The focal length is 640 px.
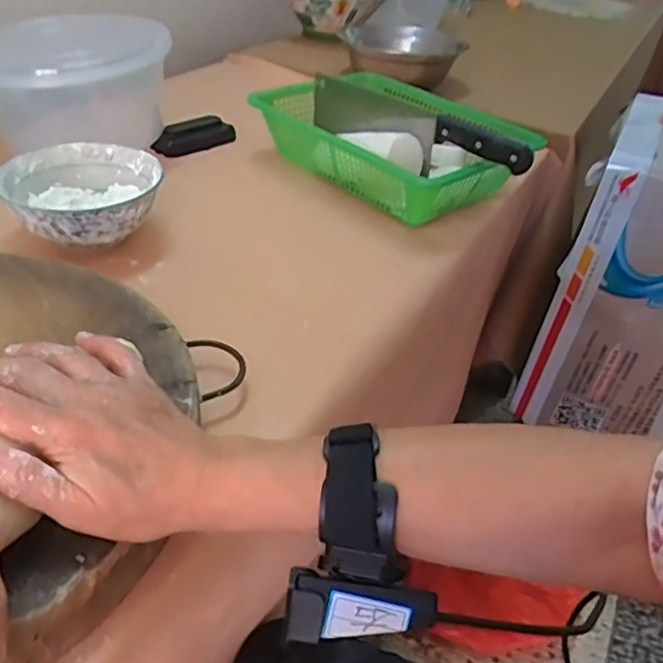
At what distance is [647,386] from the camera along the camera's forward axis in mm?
918

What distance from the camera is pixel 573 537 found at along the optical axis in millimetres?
281

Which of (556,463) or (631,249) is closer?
(556,463)

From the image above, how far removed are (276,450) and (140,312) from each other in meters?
0.197

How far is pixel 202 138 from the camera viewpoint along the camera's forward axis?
2.666 feet

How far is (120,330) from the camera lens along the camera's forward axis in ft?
1.496

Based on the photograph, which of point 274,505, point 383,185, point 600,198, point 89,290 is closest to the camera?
point 274,505

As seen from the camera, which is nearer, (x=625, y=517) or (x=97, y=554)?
(x=625, y=517)

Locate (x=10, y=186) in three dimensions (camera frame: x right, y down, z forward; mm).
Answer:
(-303, -137, 604)

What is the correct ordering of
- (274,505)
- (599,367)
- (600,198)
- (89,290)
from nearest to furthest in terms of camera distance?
(274,505)
(89,290)
(600,198)
(599,367)

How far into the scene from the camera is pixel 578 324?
90.2 centimetres

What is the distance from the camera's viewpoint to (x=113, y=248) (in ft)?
1.988

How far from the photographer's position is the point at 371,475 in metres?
0.300

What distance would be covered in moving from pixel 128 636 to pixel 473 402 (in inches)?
51.69

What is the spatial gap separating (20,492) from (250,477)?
10.4cm

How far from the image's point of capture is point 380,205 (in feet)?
2.379

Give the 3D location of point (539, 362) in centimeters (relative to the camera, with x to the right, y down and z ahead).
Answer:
(31.6, 4.7, 97.5)

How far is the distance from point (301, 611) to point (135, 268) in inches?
15.06

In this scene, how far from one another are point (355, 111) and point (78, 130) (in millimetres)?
338

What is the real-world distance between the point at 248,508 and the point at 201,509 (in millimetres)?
23

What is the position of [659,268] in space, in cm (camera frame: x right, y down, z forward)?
(41.8, -8.1, 81.5)

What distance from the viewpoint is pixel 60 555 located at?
0.316 meters

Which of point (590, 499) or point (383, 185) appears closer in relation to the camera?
point (590, 499)
